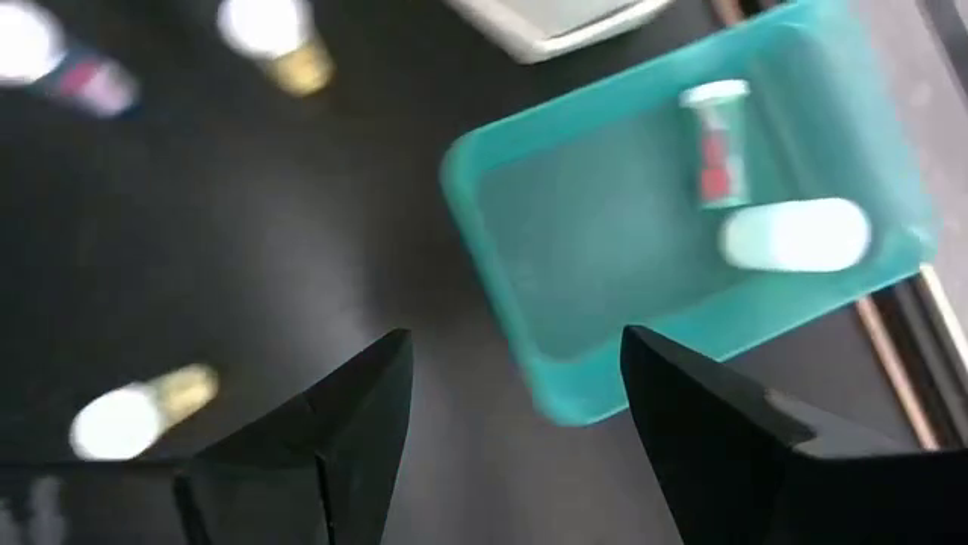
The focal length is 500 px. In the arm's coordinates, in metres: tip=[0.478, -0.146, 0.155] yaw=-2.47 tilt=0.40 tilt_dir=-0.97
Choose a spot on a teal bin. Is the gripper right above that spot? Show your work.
Teal bin: at (607, 288)
Where the gripper would land: (493, 315)
Gap right in the image ≈ 0.060 m
Gap up in the image ≈ 0.015 m
Image right, in the arm's axes = (cos(yaw), sin(yaw)) = (cos(-2.47), sin(-2.47)) = (-0.783, -0.622)
Image up, in the arm's axes = (-sin(yaw), cos(yaw)) = (0.622, -0.783)
Move = gap right × image right + gap up × image up = 0.060 × (-0.783, -0.622) + 0.015 × (0.622, -0.783) = (-0.038, -0.049) m
New position = tip + move = (0.478, -0.146) + (-0.038, -0.049) = (0.440, -0.195) m
Length of the move = √((-0.038)² + (-0.049)²) = 0.062 m
Lined up (within 0.02 m)? 0.062 ≥ 0.02, so no
